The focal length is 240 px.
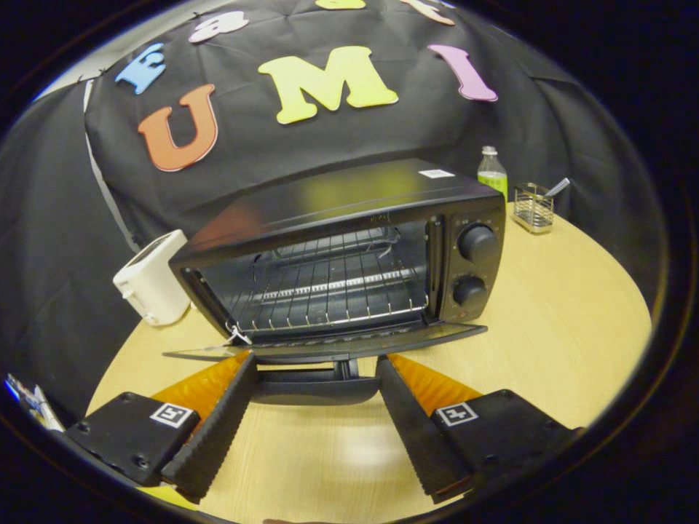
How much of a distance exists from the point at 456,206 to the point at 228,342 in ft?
0.97

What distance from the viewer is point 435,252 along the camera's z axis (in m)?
0.20

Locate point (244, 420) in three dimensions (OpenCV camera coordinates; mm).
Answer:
(-112, 207, 192)

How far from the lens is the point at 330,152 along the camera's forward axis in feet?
1.82

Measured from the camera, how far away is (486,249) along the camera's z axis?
0.18 meters

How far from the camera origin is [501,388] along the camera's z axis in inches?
7.06

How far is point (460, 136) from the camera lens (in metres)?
0.54

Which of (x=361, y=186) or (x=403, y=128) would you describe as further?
(x=403, y=128)

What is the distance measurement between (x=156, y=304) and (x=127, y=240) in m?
0.51

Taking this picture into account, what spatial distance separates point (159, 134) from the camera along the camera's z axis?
0.45 meters

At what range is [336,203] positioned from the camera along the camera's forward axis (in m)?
0.20

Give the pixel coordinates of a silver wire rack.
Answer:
[328,287]

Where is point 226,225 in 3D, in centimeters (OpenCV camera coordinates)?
(-13.0, -4.6, 22.8)

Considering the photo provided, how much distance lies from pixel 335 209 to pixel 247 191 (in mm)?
505

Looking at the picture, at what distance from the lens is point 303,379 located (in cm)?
13.0

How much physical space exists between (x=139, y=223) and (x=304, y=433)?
0.88m

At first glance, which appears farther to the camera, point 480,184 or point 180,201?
point 180,201
